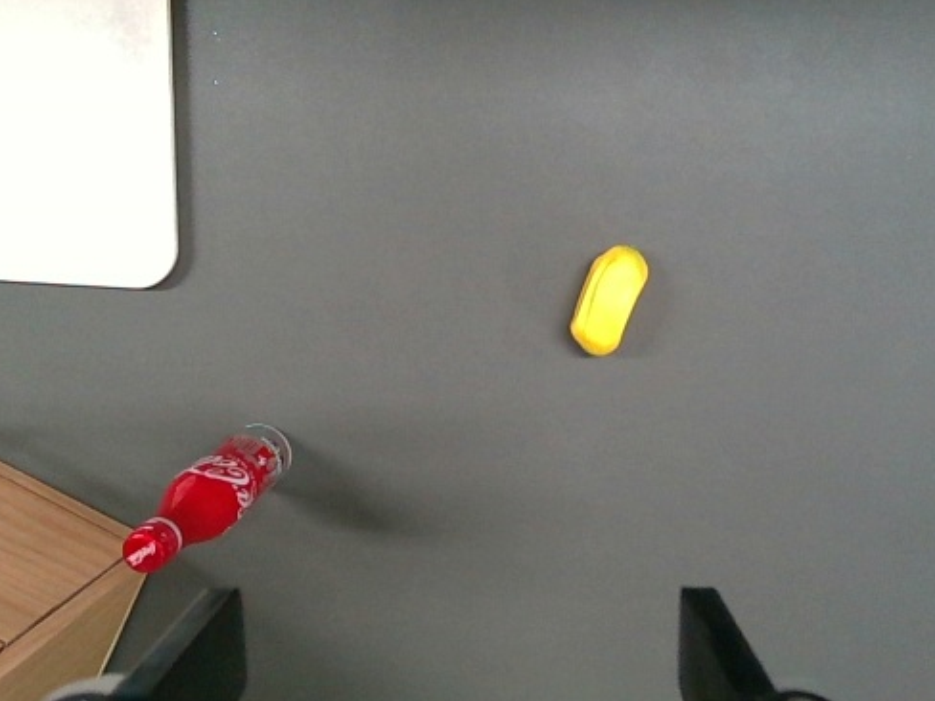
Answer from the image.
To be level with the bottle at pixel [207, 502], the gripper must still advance 33.6 centimetres.
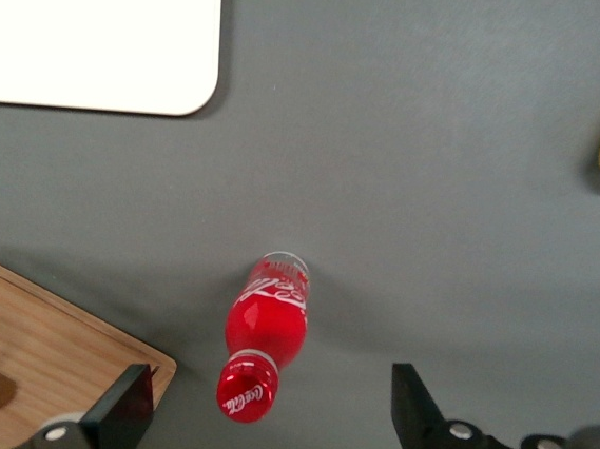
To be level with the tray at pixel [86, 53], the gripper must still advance 20.2 centimetres.
